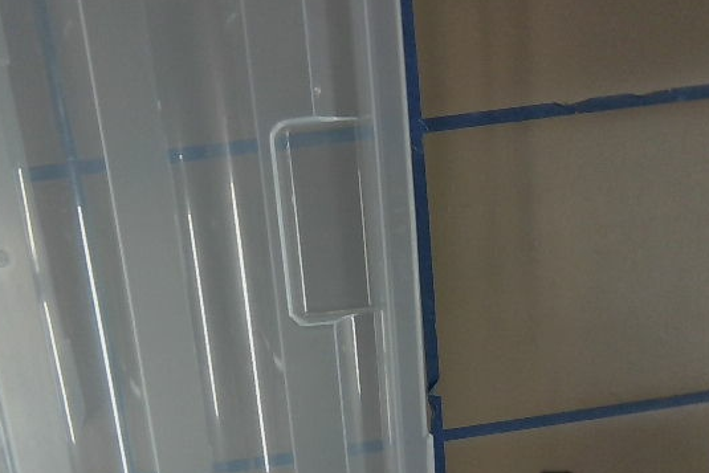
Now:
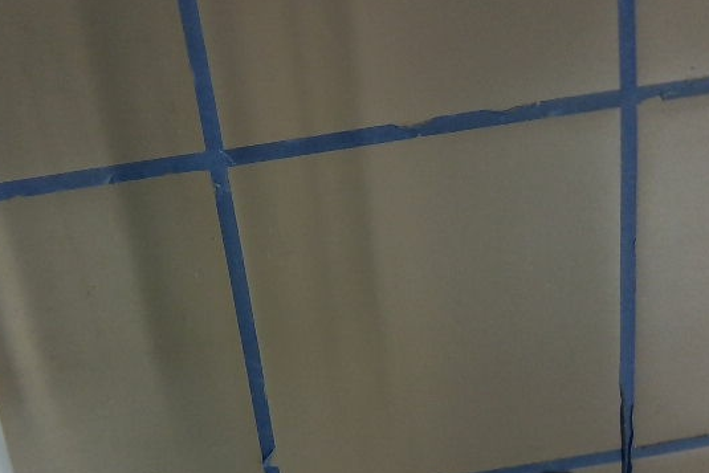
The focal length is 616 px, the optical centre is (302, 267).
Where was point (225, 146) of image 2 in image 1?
[423, 116]
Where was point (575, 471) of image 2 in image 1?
[687, 408]
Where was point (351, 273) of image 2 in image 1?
[514, 226]
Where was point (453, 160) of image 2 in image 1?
[602, 134]
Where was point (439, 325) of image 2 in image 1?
[582, 273]
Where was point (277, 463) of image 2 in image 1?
[440, 392]
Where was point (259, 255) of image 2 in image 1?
[441, 208]
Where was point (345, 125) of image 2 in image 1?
[518, 102]
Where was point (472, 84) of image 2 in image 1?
[620, 72]
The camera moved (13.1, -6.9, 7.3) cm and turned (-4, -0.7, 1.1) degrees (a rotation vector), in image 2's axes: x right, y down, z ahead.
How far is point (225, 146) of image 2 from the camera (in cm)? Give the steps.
Match in image 1: (423, 116)
Lens distortion: small
With the camera's turn undone = (423, 116) rotated by (4, 0.7, -1.1) degrees = (430, 67)
Shift in x = 430 - 225 = 205 px
Pixels from centre = 430 - 302 = 128 px
Depth = (focal length * move right - pixels from centre * move ahead) / shift = (616 * 13.1 - 128 * 7.3) / 205 = (8069.6 - 934.4) / 205 = 7135.2 / 205 = 34.8 cm
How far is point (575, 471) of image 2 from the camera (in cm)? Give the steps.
Match in image 1: (687, 408)
Lens distortion: small
With the camera's turn undone = (687, 408) rotated by (4, 0.7, -1.1) degrees = (695, 357)
Shift in x = 695 - 575 = 120 px
Pixels from centre = 695 - 302 = 393 px
Depth = (focal length * move right - pixels from centre * move ahead) / shift = (616 * 13.1 - 393 * 7.3) / 120 = (8069.6 - 2868.9) / 120 = 5200.7 / 120 = 43.3 cm
